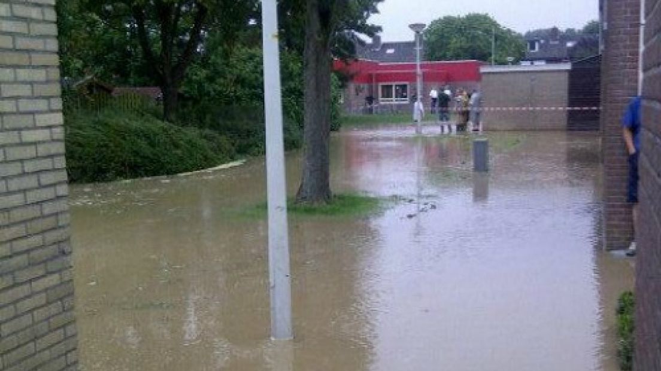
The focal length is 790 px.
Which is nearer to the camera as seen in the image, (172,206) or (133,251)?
(133,251)

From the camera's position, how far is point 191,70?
26562mm

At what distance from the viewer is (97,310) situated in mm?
6988

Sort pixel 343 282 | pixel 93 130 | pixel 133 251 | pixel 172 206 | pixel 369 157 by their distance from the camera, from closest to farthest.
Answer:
pixel 343 282 → pixel 133 251 → pixel 172 206 → pixel 93 130 → pixel 369 157

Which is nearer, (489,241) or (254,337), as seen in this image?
(254,337)

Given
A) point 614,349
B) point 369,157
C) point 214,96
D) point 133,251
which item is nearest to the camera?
point 614,349

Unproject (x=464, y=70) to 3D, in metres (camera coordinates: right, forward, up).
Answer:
(9.15, 53.72, 7.81)

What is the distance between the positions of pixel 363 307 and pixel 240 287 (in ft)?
4.59

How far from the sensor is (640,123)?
3699mm

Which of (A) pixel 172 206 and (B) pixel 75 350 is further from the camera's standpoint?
(A) pixel 172 206

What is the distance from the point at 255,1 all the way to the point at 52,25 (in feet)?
52.9

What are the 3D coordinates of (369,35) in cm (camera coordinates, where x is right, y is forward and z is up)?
(210, 4294, 816)

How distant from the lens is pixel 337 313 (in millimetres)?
6777

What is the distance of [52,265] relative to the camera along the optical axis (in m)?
3.84

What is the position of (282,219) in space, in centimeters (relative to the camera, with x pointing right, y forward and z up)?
(-37, 598, -26)

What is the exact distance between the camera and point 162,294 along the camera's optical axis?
24.5 ft

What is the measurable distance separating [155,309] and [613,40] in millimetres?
5198

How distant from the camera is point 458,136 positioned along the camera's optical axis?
2750 centimetres

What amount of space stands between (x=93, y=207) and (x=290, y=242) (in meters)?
4.97

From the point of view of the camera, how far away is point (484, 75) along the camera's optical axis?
100 feet

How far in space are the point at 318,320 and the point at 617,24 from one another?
168 inches

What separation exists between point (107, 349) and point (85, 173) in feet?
37.8

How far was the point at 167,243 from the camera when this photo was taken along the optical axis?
9.95m
